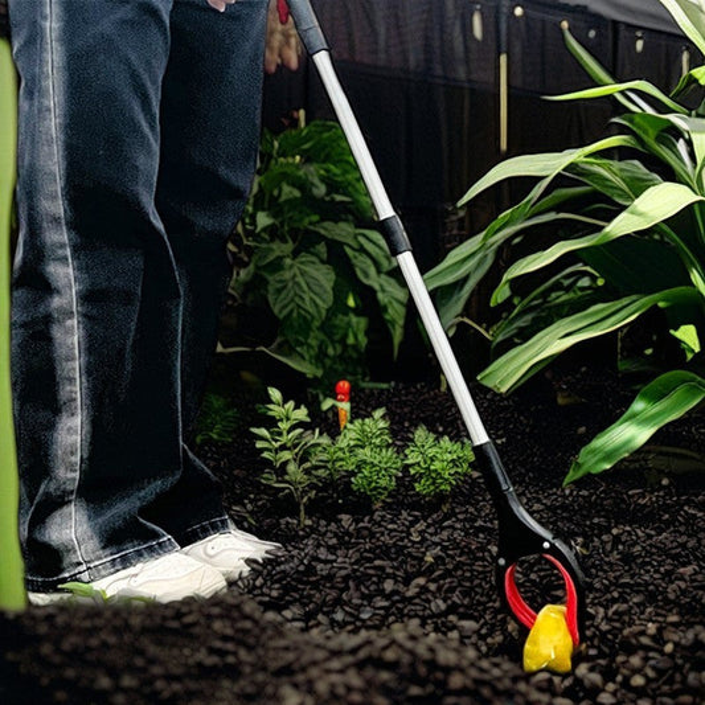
**Is the orange stake marker small enough across to fit a 0.13 ft opening? Answer yes or no.**
Yes.

**What's the biggest dimension of the grabber jaw? Round it. Answer in a sentence.**
The real-world length of the grabber jaw comes to approximately 1 ft.

**How far does the camera sit from the broad green leaf @ (576, 335)? Round it. Answer in a sentence.**
The range from the camera to the broad green leaf @ (576, 335) is 7 ft.

**If you measured from the camera, would the white sneaker @ (152, 581) or the orange stake marker be closer? Answer in a sentence.**
The white sneaker @ (152, 581) and the orange stake marker differ in depth, and the closer of them is the white sneaker.

**Check whether the yellow object on ground measures more than 0.08 ft from side to side. Answer yes or no.**
Yes.

